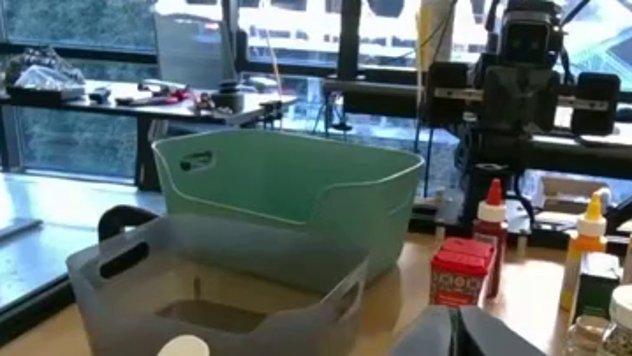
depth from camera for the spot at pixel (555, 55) 56.8 centimetres
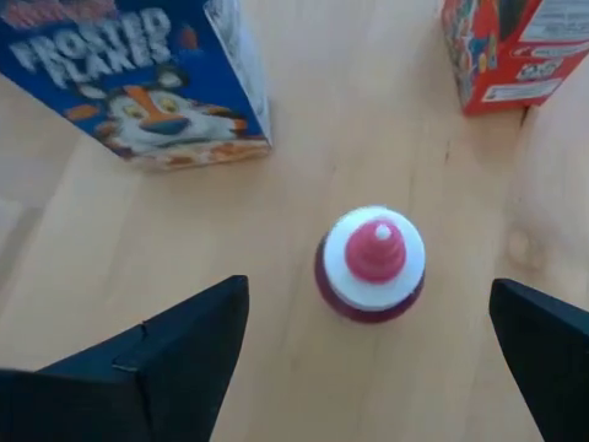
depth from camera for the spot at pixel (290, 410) 18.4 centimetres
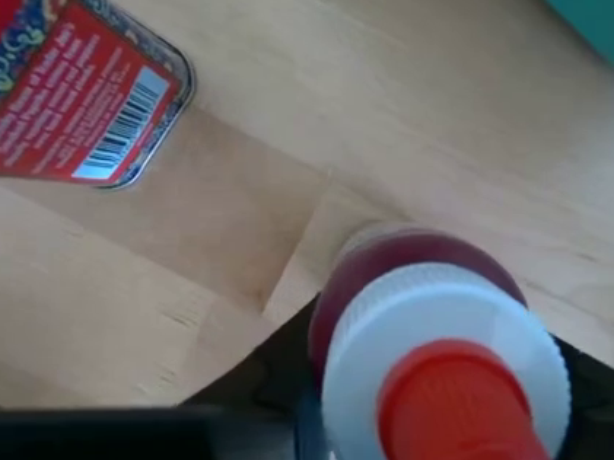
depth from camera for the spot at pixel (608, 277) 14.1 centimetres
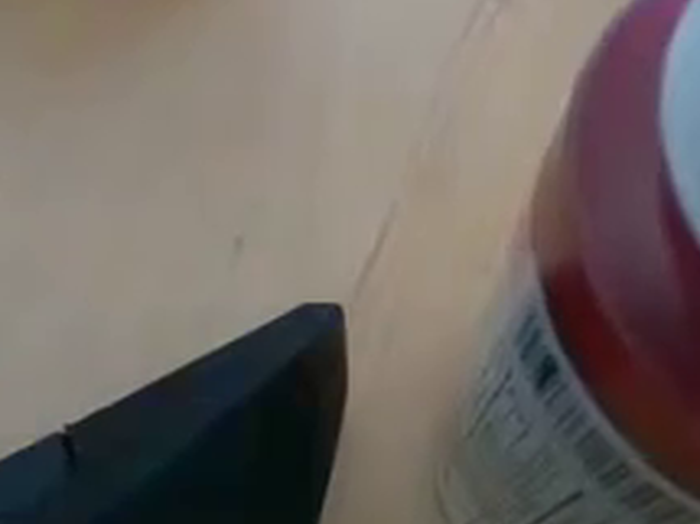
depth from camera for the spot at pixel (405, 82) 14.4 centimetres
